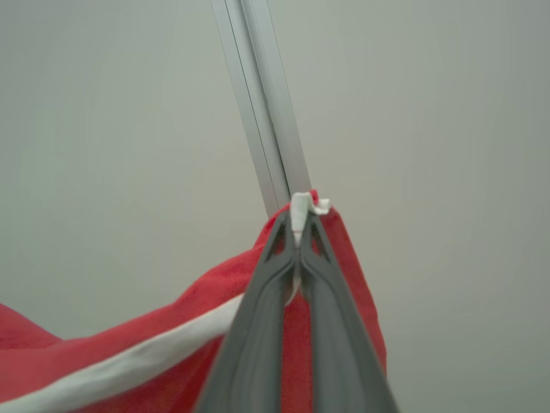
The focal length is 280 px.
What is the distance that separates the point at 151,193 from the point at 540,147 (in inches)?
20.83

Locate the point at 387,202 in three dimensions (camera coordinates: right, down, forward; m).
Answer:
(0.146, -0.006, 0.353)

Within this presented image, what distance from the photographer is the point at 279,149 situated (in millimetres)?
391

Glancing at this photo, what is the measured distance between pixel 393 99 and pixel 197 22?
0.287 metres

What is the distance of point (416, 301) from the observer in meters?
0.366

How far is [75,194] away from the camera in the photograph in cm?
50.8

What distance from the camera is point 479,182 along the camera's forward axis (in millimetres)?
315

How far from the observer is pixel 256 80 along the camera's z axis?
386 millimetres

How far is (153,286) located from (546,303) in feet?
1.881

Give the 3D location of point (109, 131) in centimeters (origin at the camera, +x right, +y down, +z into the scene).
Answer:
(-26.3, -12.0, 46.5)

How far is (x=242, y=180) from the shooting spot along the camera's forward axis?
0.412 metres

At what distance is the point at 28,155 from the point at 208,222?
369 millimetres

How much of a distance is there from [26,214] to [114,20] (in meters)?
0.389

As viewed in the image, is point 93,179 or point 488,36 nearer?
point 488,36

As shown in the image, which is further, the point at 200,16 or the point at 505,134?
the point at 200,16

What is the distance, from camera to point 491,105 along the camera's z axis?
0.973 ft

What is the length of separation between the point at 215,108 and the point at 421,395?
1.679 ft

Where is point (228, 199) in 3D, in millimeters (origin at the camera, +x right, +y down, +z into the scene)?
(-69, -12, 422)

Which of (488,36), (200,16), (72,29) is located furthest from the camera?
(72,29)

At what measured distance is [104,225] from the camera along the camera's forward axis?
0.500m

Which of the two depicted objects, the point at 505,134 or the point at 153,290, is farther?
the point at 153,290

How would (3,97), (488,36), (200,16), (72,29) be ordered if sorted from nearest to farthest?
(488,36) → (200,16) → (72,29) → (3,97)

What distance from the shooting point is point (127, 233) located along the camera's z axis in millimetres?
488
